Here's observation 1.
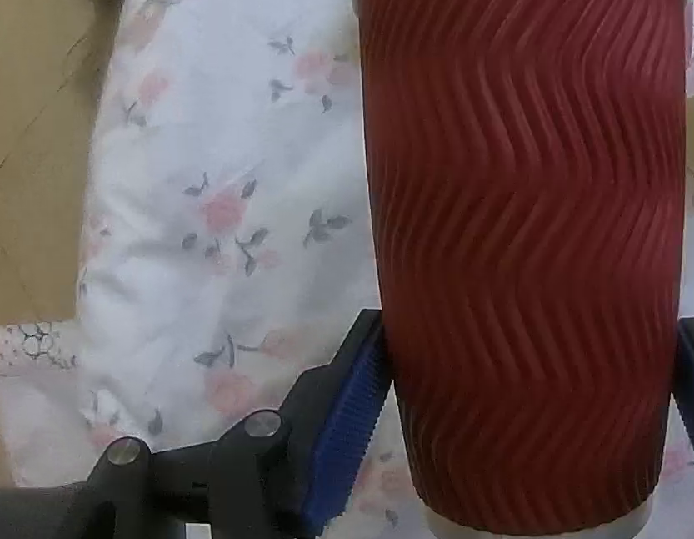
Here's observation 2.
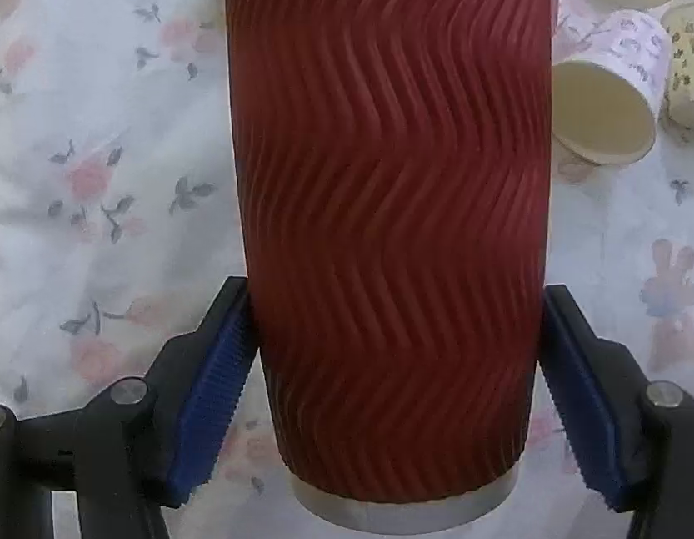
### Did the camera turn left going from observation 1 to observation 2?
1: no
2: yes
1

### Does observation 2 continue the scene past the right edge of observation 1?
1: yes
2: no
1

